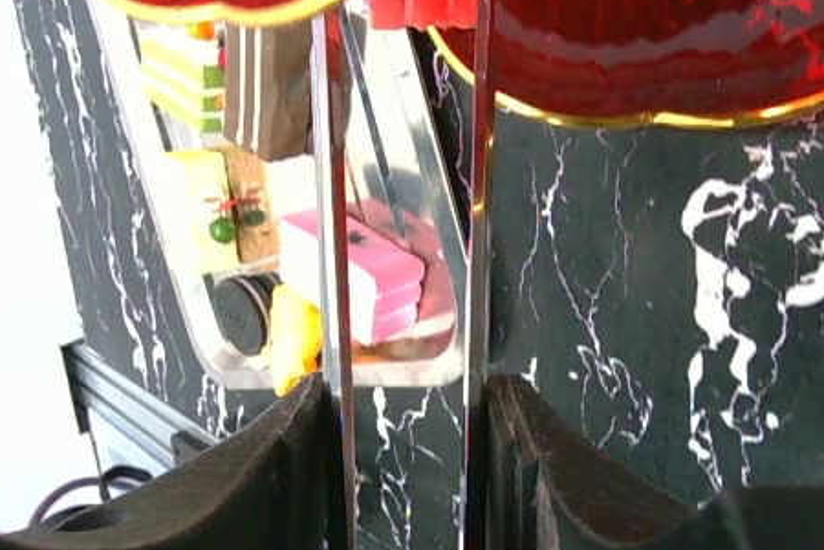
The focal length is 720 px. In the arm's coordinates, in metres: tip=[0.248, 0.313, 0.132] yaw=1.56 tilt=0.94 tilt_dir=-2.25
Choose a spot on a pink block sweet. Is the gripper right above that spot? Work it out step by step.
Pink block sweet: at (385, 279)
Going straight down, the gripper lands at: (682, 273)
Gap right in the image ≈ -0.114 m
Gap up in the image ≈ -0.024 m
Image right, in the arm's axes = (cos(yaw), sin(yaw)) = (cos(1.56), sin(1.56)) = (0.011, 1.000)
Image up, in the arm's axes = (-sin(yaw), cos(yaw)) = (-1.000, 0.011)
Move = gap right × image right + gap up × image up = -0.114 × (0.011, 1.000) + (-0.024) × (-1.000, 0.011) = (0.023, -0.114) m
Target = tip + move = (0.248, 0.313) + (0.023, -0.114) = (0.271, 0.199) m
Length of the move = √(0.023² + (-0.114)²) = 0.116 m
Lined up (within 0.02 m)? 0.116 ≥ 0.02, so no
